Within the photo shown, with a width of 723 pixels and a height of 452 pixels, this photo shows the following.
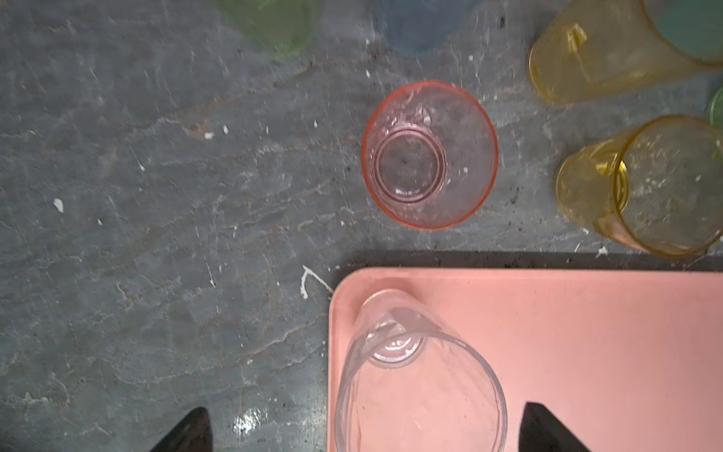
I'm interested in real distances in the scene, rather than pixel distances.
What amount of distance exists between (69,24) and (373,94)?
0.810ft

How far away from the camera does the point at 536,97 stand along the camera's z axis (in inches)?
12.85

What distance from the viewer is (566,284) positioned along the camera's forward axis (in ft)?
1.088

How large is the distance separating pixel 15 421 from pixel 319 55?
0.373 m

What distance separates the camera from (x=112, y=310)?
0.322 meters

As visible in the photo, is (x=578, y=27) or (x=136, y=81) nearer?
(x=578, y=27)

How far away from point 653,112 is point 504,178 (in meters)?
0.144

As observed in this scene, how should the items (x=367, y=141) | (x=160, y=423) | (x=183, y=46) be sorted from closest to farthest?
(x=367, y=141) → (x=183, y=46) → (x=160, y=423)

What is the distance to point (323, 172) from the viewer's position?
1.051 feet

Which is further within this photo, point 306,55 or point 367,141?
point 306,55

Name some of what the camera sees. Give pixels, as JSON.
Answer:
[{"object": "clear glass", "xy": [418, 408]}]

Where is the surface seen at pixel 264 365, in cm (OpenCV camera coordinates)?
(-8.1, 10.7, 32.9)

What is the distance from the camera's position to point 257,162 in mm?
318

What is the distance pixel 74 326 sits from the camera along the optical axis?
322mm

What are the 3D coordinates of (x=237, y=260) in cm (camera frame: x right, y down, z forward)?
(-10.2, 2.5, 32.2)

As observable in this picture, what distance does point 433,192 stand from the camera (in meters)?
0.321

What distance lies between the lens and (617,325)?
1.100 ft

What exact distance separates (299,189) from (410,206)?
92 mm
